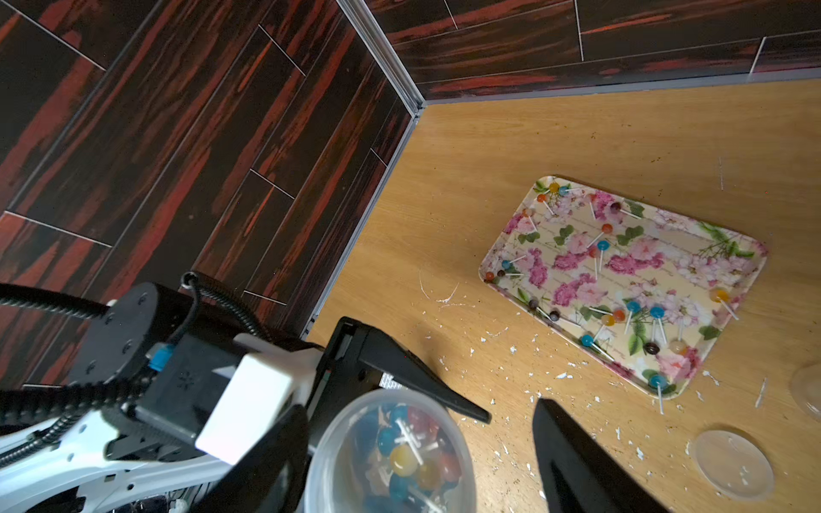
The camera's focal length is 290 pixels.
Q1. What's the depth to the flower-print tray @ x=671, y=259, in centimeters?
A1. 37.9 centimeters

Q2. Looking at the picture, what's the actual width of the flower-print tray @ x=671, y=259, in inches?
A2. 8.4 inches

